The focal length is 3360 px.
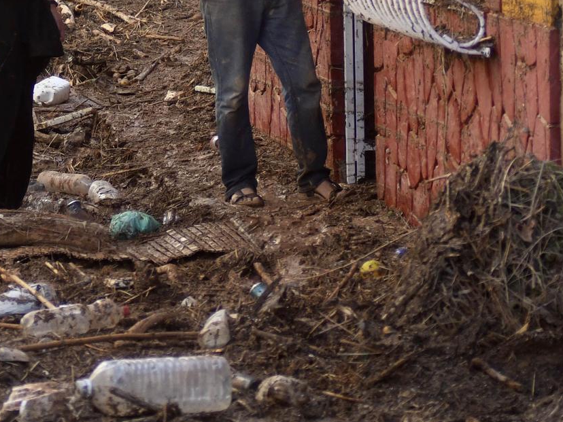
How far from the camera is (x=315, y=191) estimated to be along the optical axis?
18.2 m

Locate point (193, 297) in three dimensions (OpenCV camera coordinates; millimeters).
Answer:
(-384, 380, 14709)

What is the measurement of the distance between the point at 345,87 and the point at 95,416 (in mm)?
7800

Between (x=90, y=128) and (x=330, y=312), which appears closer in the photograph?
(x=330, y=312)

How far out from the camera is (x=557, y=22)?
13339mm

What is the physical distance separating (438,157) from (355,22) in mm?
2654

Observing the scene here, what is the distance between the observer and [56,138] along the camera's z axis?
22.2 m

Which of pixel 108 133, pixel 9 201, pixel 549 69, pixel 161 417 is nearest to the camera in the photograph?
pixel 161 417

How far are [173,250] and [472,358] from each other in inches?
174

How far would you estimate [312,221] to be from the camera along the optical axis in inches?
683

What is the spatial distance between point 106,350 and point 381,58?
4.75 metres

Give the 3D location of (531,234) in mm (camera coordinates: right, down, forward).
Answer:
(870, 83, 11677)

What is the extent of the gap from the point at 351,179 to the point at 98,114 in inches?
160

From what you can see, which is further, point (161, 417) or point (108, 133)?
point (108, 133)

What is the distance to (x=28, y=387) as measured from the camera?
1175 centimetres

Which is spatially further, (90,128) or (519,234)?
(90,128)

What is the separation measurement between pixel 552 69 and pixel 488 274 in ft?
5.89

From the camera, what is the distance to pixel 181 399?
37.6 feet

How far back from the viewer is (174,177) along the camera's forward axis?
65.4 feet

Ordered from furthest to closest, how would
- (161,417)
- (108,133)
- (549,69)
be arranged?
(108,133)
(549,69)
(161,417)

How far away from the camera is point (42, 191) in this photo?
776 inches

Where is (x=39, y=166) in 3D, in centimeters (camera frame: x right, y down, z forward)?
(-152, -28, 2114)

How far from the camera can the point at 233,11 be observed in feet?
57.4
